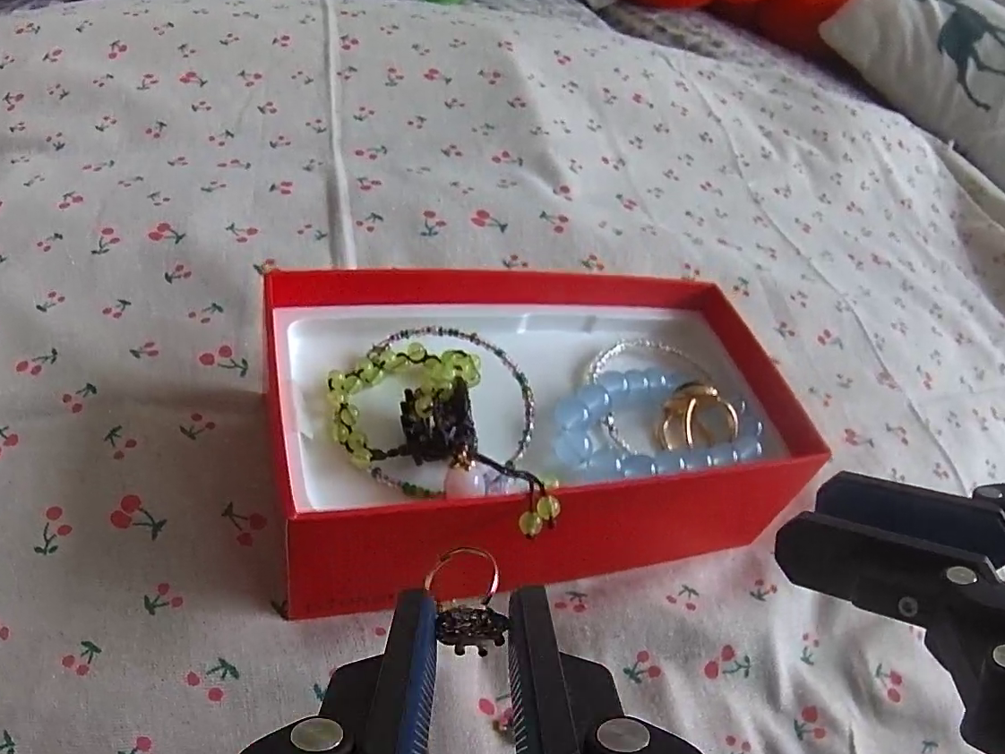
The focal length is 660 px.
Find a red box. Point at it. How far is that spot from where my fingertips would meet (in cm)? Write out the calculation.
Where the fingertips would meet: pixel (478, 598), depth ≈ 13.1 cm
Red box: pixel (347, 561), depth ≈ 16.7 cm
Forward = object depth − fingertip depth = 16.7 − 13.1 = 3.6 cm
Right of the fingertips ≈ -3.4 cm
Down from the fingertips ≈ 0.0 cm
Distance = √(forward² + right² + down²) = √(3.6² + (-3.4)² + 0.0²) = 5.0 cm
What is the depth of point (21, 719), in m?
0.141
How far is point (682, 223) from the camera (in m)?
0.382
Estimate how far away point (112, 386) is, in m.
0.219
